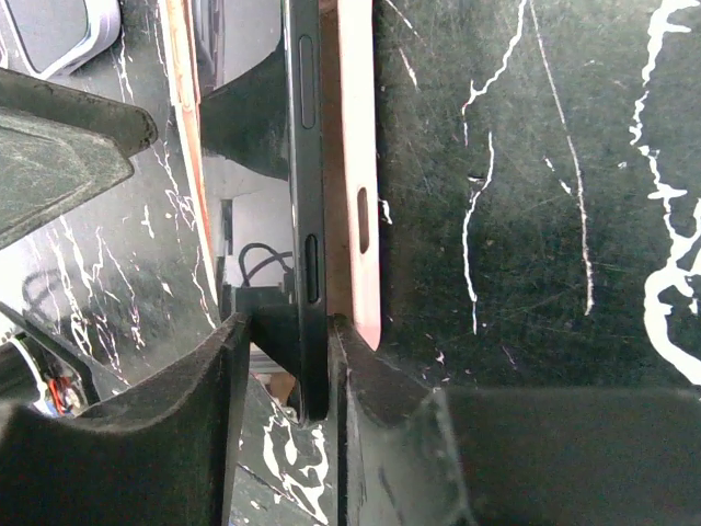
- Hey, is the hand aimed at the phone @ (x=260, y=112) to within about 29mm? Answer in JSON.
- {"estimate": false}
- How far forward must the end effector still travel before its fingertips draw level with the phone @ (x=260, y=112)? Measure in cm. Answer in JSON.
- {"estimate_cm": 3.4}
